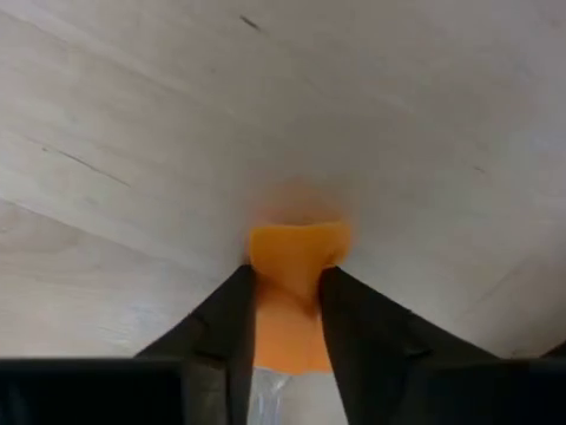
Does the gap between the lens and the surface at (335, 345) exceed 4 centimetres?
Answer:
yes
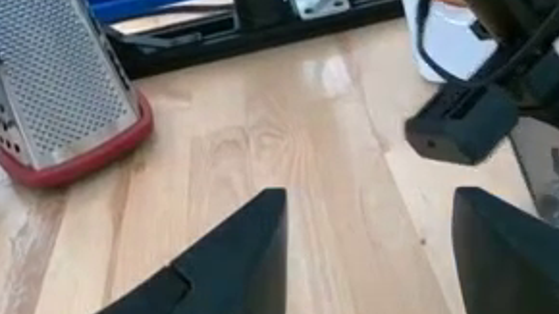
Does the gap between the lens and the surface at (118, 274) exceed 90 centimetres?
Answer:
no
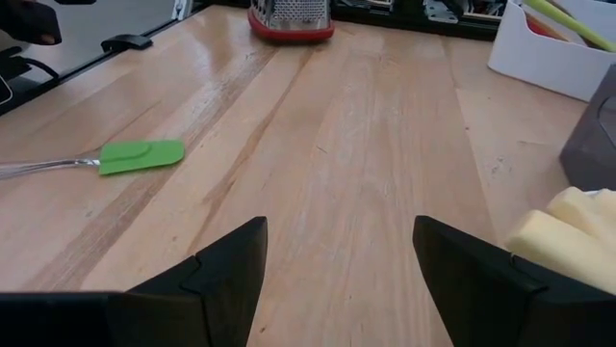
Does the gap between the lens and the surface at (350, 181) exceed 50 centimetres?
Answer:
no
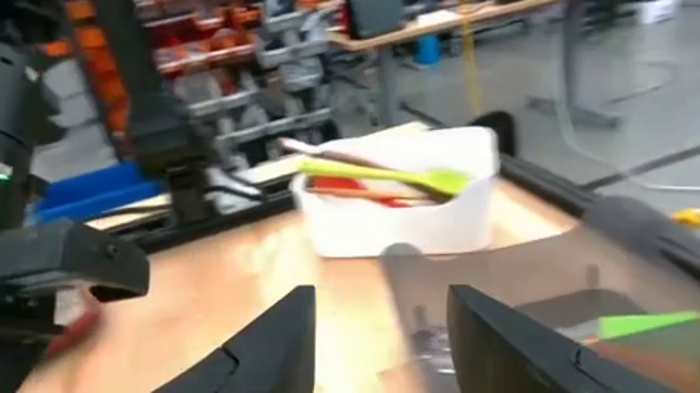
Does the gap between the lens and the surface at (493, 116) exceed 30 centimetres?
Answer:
yes
